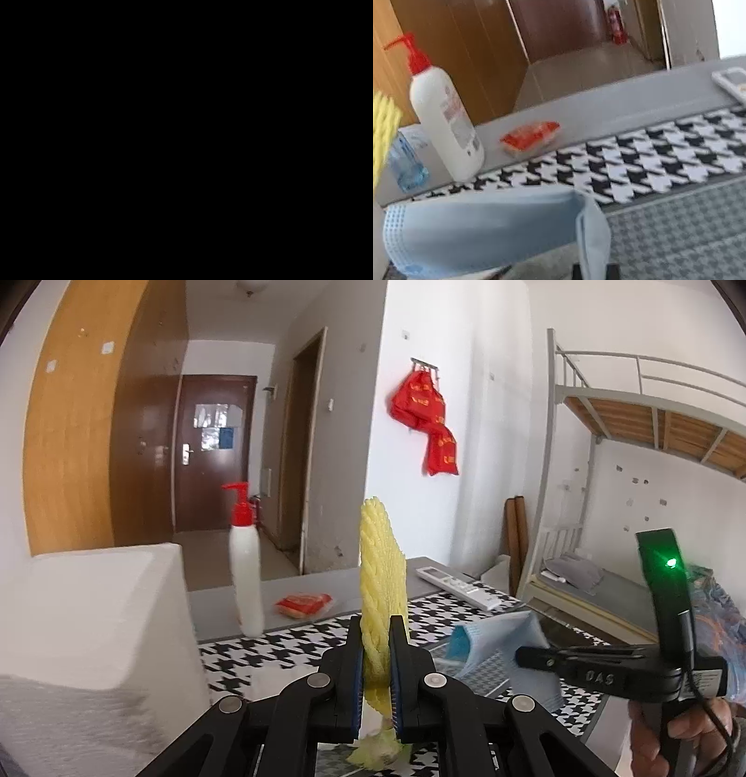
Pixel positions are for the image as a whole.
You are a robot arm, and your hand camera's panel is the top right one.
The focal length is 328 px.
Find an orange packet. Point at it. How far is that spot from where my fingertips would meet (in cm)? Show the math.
Where the fingertips would meet: pixel (597, 279), depth ≈ 12.9 cm
Orange packet: pixel (530, 136), depth ≈ 38.8 cm
Forward = object depth − fingertip depth = 38.8 − 12.9 = 25.9 cm
Right of the fingertips ≈ -7.9 cm
Down from the fingertips ≈ -10.0 cm
Distance = √(forward² + right² + down²) = √(25.9² + (-7.9)² + (-10.0)²) = 28.9 cm
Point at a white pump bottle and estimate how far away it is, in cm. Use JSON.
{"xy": [444, 120], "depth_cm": 34.4}
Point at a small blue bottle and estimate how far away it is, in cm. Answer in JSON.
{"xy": [407, 161], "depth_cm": 40.8}
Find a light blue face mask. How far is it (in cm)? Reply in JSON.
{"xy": [487, 234], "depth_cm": 11.2}
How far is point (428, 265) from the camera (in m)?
0.118
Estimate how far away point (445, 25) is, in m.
1.558
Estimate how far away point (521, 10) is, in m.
3.264
